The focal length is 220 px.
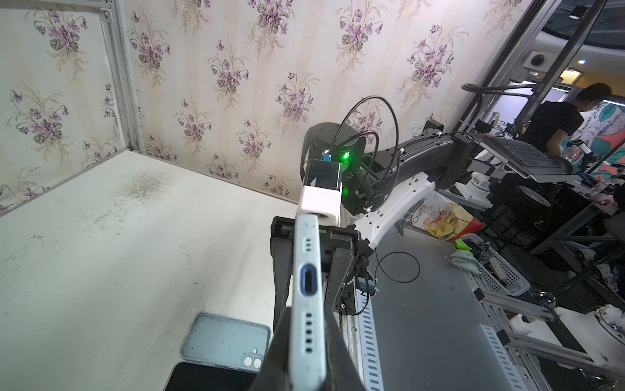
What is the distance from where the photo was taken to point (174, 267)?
0.487 m

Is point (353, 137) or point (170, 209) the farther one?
point (170, 209)

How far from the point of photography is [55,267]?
0.422 metres

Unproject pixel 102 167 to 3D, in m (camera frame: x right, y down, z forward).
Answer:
(-0.609, -0.070, 0.650)

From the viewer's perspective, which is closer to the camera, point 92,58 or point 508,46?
point 508,46

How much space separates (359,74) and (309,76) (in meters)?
0.147

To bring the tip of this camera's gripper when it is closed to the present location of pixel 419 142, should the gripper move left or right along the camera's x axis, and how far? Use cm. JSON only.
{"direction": "right", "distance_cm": 20.4}

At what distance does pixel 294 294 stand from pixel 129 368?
0.447 meters

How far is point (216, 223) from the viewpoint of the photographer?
0.614 m

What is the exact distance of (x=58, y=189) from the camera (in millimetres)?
552

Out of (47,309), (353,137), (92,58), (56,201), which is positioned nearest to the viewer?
(353,137)

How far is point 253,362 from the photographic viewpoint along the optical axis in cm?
39.7

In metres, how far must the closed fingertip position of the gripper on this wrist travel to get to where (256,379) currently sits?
0.037

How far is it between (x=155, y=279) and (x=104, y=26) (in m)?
0.654

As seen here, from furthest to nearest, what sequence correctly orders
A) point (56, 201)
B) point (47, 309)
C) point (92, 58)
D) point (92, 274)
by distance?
point (92, 58)
point (56, 201)
point (92, 274)
point (47, 309)

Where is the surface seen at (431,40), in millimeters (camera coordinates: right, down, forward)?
(325, -375, 579)

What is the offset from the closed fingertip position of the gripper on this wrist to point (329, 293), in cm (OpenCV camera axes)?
(2.1, 3.7, 11.1)

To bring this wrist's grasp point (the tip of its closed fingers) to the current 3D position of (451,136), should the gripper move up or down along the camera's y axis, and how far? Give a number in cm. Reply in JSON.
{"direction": "up", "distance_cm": 15.3}

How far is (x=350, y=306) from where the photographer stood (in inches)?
20.58

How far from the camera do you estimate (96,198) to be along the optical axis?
56.4 centimetres

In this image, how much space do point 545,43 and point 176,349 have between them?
99.4cm

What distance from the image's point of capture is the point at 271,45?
0.623 m

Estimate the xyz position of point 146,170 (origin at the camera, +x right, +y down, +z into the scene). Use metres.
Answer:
(-0.508, -0.064, 0.690)

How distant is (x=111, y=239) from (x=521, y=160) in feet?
3.279

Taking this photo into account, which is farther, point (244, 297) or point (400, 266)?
point (400, 266)

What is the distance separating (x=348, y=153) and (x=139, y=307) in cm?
46.3

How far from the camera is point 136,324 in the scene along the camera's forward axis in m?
0.392
